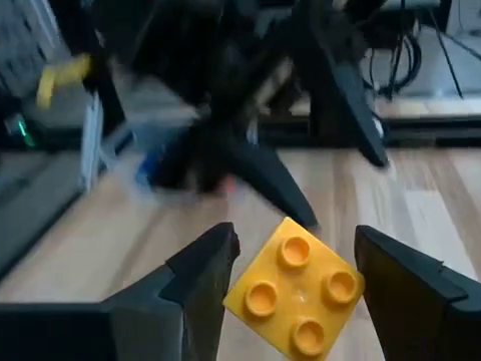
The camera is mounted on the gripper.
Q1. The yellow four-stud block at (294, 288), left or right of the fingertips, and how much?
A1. left 0.2 cm

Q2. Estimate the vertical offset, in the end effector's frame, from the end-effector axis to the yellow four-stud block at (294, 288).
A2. down 0.4 cm

